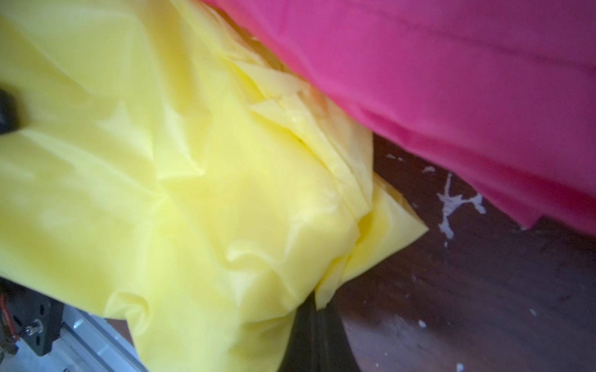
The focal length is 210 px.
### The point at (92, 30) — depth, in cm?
8 cm

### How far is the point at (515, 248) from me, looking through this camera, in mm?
87 mm

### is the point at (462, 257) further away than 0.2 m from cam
no

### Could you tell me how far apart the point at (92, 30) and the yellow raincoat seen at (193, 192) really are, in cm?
7 cm

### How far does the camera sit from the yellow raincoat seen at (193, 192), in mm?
81 mm

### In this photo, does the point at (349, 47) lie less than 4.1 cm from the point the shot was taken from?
no

